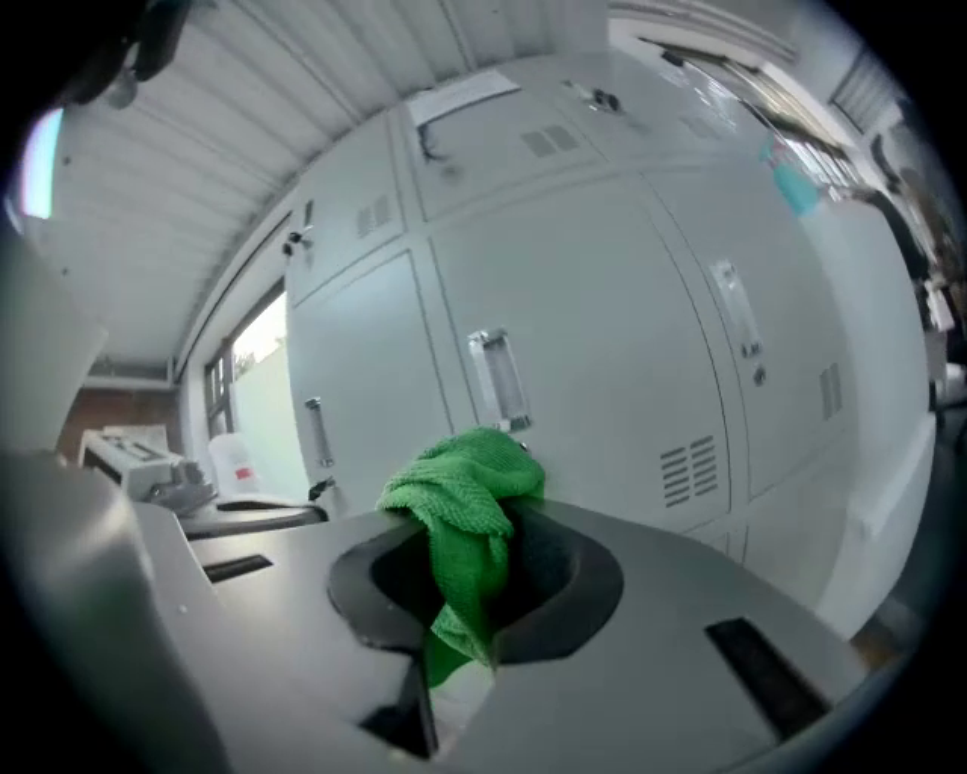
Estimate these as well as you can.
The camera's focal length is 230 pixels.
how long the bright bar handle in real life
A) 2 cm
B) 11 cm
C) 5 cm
B
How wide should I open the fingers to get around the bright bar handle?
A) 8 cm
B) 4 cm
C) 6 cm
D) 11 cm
B
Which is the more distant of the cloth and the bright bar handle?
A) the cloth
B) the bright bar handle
B
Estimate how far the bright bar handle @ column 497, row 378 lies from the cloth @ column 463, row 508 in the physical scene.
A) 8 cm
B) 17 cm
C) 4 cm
B
